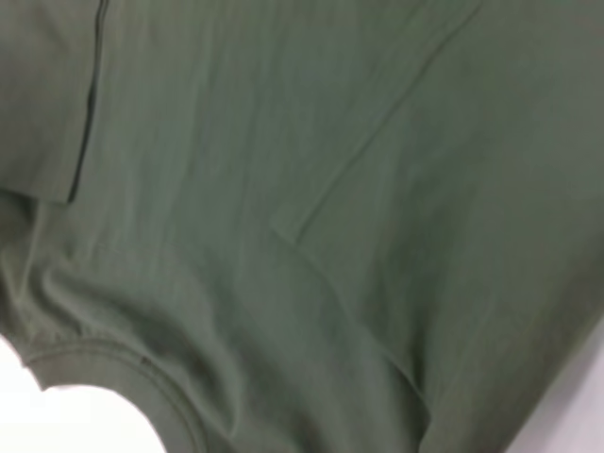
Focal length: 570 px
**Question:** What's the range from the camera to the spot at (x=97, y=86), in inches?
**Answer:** 15.6 in

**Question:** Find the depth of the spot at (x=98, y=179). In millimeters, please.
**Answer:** 379 mm

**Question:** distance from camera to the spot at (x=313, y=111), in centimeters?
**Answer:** 29.3 cm

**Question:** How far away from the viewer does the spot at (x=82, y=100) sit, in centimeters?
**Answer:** 40.2 cm

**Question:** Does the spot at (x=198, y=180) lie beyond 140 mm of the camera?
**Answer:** yes

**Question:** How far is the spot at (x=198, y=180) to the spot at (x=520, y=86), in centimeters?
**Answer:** 17.6 cm

